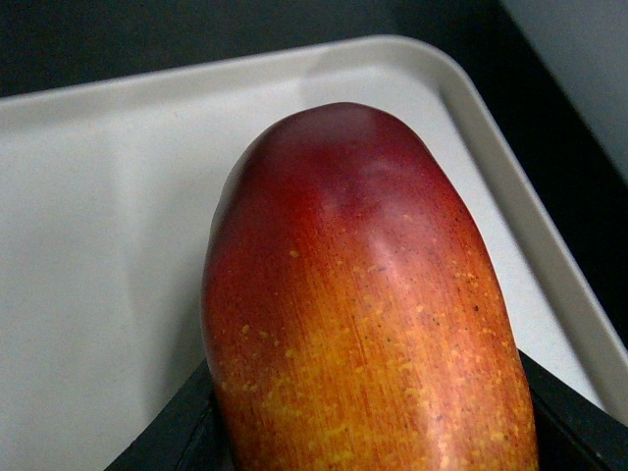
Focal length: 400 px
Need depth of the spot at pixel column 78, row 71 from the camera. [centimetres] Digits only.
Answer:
17.5
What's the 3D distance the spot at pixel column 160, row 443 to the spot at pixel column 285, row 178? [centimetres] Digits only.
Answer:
4.9
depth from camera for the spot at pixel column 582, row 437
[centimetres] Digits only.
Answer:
6.3
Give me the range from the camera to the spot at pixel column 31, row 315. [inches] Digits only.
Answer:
5.1
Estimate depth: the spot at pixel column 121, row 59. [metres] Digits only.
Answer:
0.179
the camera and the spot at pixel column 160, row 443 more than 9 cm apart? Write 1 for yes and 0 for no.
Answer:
0
